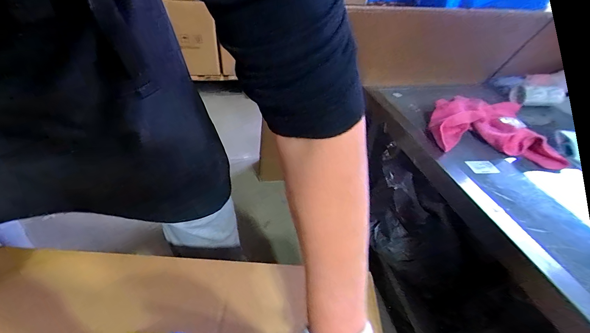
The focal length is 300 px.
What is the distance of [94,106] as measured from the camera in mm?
361

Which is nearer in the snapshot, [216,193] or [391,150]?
[216,193]

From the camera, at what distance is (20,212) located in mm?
433

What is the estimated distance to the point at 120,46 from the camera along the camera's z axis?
34.6 centimetres

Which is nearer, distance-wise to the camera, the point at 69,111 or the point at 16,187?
the point at 69,111

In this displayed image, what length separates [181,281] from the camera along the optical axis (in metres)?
0.384

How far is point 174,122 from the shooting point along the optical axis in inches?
16.28

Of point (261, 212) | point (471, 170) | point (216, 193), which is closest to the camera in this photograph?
point (471, 170)

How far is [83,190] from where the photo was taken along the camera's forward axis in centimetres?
42.6

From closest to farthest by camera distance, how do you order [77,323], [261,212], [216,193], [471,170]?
[77,323] < [471,170] < [216,193] < [261,212]

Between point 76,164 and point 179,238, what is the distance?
21.5cm

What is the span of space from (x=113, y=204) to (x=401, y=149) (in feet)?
1.597

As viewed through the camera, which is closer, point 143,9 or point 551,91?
point 143,9

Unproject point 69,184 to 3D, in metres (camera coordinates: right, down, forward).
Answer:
(-0.308, 0.024, 0.413)

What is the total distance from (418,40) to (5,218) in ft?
2.103

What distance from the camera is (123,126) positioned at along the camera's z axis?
0.369 metres

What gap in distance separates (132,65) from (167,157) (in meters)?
0.120

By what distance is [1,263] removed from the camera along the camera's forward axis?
392 millimetres

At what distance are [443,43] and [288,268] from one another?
33.1cm

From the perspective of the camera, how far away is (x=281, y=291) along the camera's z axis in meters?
0.377

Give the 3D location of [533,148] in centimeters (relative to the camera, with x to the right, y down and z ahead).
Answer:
(38.1, -2.9, 48.1)

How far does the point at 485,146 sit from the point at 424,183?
0.400ft

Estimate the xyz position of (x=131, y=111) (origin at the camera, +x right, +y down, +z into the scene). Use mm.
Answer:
(-198, -66, 364)
